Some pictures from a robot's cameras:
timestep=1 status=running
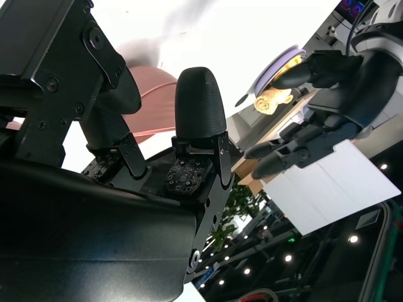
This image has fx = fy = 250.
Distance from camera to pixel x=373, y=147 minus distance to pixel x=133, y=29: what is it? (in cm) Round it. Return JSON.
{"answer_cm": 283}
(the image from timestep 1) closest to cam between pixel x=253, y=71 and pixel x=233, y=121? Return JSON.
{"answer": "pixel x=253, y=71"}
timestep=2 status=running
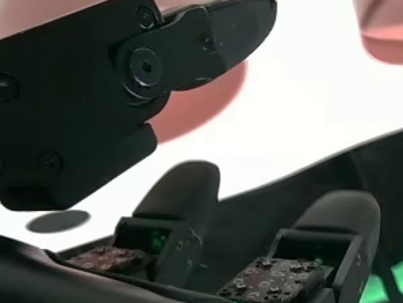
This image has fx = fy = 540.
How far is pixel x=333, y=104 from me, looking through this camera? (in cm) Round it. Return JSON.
{"answer_cm": 45}
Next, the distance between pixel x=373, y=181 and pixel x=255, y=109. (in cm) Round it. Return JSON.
{"answer_cm": 59}
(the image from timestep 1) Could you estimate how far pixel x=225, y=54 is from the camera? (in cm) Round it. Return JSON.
{"answer_cm": 46}
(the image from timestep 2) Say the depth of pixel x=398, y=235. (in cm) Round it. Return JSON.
{"answer_cm": 92}
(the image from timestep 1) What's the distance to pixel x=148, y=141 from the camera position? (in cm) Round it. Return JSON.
{"answer_cm": 54}
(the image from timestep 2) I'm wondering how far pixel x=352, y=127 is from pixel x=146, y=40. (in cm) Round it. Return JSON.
{"answer_cm": 44}
